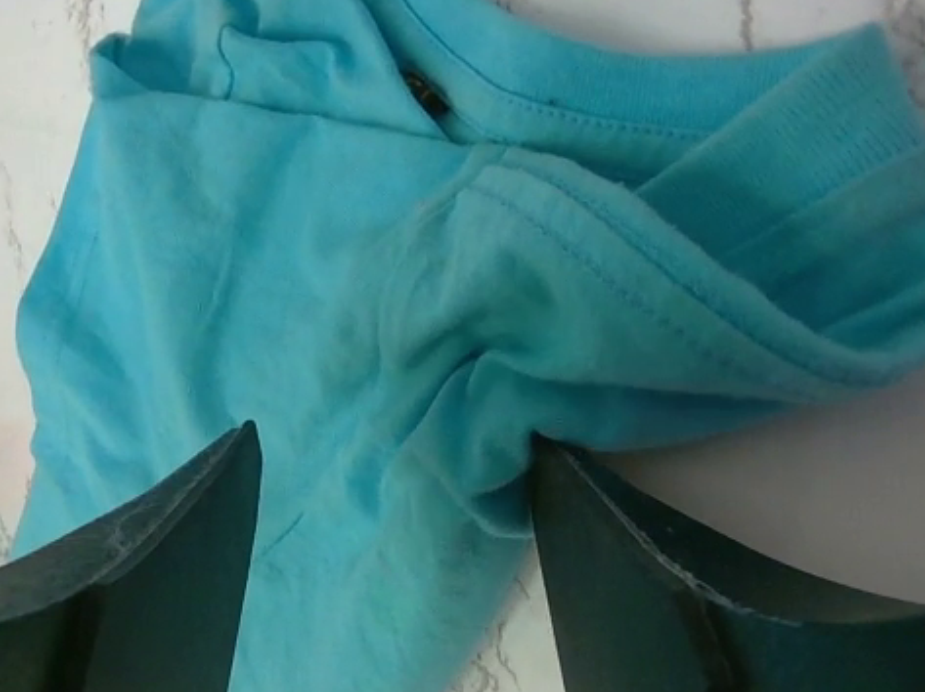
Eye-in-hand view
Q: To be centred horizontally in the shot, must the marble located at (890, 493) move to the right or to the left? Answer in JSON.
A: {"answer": "left"}
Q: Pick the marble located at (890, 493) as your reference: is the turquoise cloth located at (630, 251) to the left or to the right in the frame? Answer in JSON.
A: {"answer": "left"}
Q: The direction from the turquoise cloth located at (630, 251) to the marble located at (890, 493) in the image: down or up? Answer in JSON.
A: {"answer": "down"}
